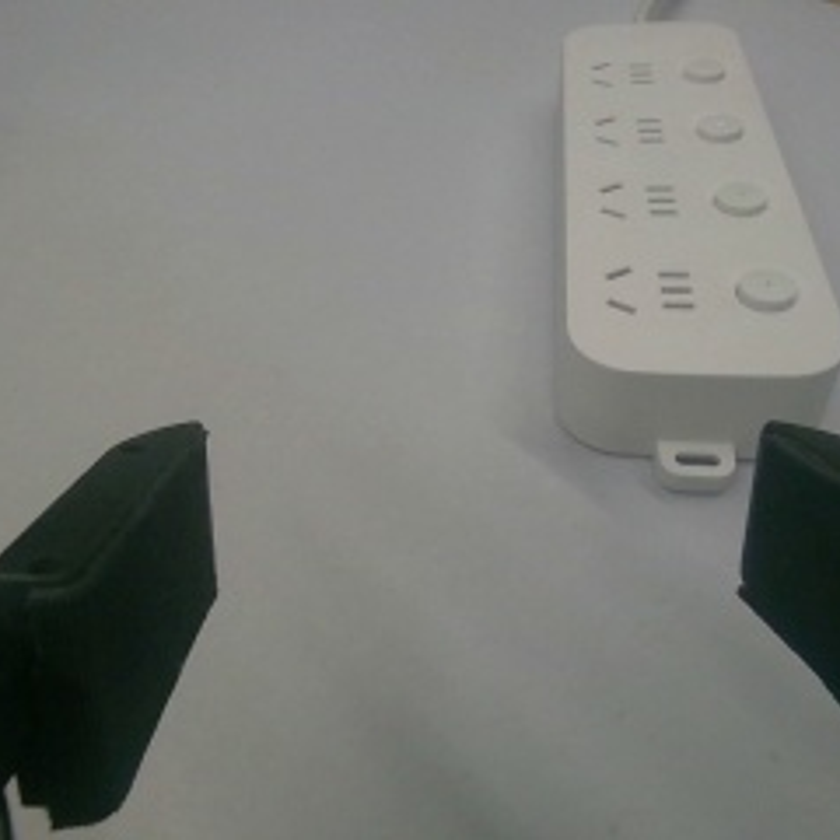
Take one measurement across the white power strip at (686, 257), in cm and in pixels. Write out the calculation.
Physical size: about 6.6 cm
Opposite edges: (565, 257), (817, 257)
Apparent size = 817 - 565 = 252 px
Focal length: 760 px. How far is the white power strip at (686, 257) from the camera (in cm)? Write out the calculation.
Depth = focal length * physical size / apparent size = 760 * 6.6 / 252 = 19.9 cm
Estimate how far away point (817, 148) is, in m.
0.292
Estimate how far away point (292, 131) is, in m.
0.335
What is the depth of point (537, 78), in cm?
34.8
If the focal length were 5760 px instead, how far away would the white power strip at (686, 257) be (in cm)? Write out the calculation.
Depth = focal length * physical size / apparent size = 5760 * 6.6 / 252 = 150.9 cm
